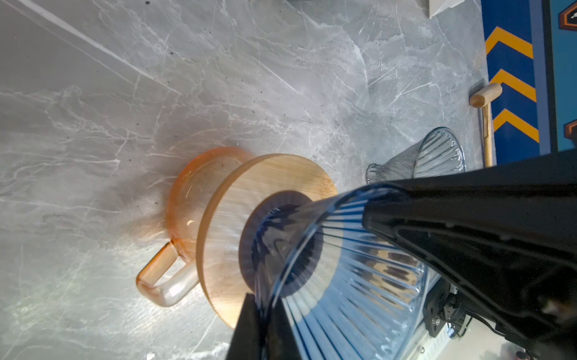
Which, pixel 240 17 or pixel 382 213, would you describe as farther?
pixel 240 17

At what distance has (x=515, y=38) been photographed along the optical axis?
547 mm

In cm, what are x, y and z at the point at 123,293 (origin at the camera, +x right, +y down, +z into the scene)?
(-12.9, 8.2, 18.9)

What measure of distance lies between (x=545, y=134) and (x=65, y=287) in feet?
2.698

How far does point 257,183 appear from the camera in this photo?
0.136m

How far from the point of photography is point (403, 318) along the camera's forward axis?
0.442ft

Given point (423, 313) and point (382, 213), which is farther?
point (423, 313)

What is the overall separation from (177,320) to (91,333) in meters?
0.063

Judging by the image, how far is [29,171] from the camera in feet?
0.485

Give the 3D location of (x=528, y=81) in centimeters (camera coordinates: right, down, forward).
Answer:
(49.1, -19.3, 56.4)

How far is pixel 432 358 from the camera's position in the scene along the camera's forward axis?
486 millimetres

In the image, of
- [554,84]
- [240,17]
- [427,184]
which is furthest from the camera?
[554,84]

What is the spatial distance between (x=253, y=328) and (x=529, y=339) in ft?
0.371

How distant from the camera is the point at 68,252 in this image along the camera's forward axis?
16.5 cm

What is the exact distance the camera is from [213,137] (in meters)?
0.219

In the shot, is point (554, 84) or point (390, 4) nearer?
point (390, 4)

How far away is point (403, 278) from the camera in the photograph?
5.46 inches

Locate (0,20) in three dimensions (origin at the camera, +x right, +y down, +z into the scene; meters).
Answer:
(-0.178, -0.093, 0.132)

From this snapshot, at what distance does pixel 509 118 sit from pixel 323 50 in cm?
55.6

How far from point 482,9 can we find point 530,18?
0.277 ft

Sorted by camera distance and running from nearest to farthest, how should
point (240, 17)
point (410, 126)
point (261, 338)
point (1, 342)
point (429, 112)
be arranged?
point (261, 338), point (1, 342), point (240, 17), point (410, 126), point (429, 112)

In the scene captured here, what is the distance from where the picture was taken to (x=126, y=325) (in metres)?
0.193
